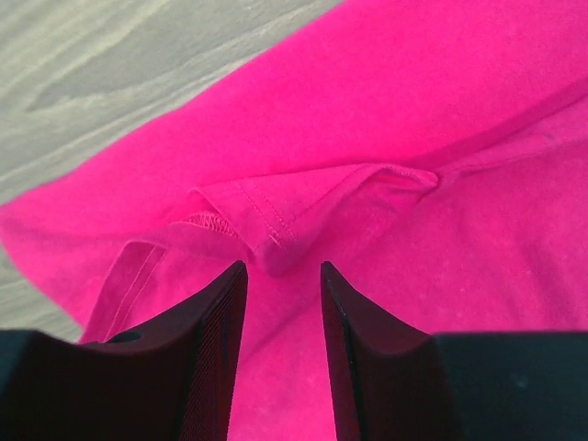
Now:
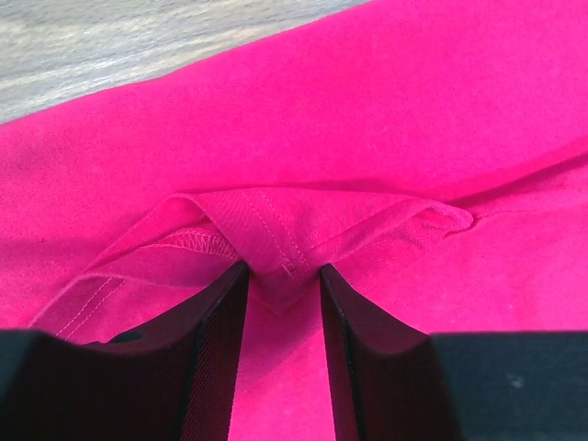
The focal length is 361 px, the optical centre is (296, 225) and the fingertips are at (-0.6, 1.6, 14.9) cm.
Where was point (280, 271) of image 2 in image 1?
[269, 242]
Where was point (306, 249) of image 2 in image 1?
[289, 220]
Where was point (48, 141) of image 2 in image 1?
[116, 163]
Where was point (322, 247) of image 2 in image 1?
[301, 217]
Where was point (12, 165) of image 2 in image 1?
[97, 182]
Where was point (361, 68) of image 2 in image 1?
[321, 69]
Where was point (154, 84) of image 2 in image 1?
[176, 113]
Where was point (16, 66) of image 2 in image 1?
[101, 120]
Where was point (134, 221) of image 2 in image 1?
[169, 212]
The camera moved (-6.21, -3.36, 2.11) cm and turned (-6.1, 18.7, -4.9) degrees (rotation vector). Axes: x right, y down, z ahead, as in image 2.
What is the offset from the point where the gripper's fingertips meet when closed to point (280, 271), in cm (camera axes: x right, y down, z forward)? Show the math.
In image 1: (269, 242)
Lens distortion: small
Corrected for the turn = (269, 242) rotated by (6.1, -18.7, 4.9) degrees = (143, 195)
Parallax in x = 143 - 280 = -137 px
Pixels from centre = 143 - 296 = -153 px
Depth = (focal length * move right - pixels from centre * move ahead) / parallax = (361 * (-6.21) - (-153) * 2.11) / (-137) = (-2241.81 - (-322.83)) / (-137) = -1918.98 / (-137) = 14.0 cm
Right of the camera = (x - centre x) * depth / focal length = (280 - 296) * 14.0 / 361 = -0.6 cm
Down from the camera = (y - centre y) * depth / focal length = (271 - 225) * 14.0 / 361 = 1.8 cm
Offset = (right, down, depth) - fingertips = (-0.6, 1.8, 14.0) - (-0.6, 1.6, 14.9) = (0.0, 0.2, -0.9) cm
Is that point where the fingertips would close? yes
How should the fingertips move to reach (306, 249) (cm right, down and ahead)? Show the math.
In image 1: (289, 220)
Lens distortion: small
Corrected for the turn = (289, 220) rotated by (6.1, -18.7, 4.9) degrees = (168, 174)
Parallax in x = 168 - 306 = -138 px
Pixels from centre = 168 - 296 = -128 px
Depth = (focal length * move right - pixels from centre * move ahead) / parallax = (361 * (-6.21) - (-128) * 2.11) / (-138) = (-2241.81 - (-270.08)) / (-138) = -1971.73 / (-138) = 14.3 cm
Right of the camera = (x - centre x) * depth / focal length = (306 - 296) * 14.3 / 361 = 0.4 cm
Down from the camera = (y - centre y) * depth / focal length = (249 - 225) * 14.3 / 361 = 1.0 cm
Offset = (right, down, depth) - fingertips = (0.4, 1.0, 14.3) - (-0.6, 1.6, 14.9) = (1.0, -0.6, -0.6) cm
Is that point where the fingertips would close? yes
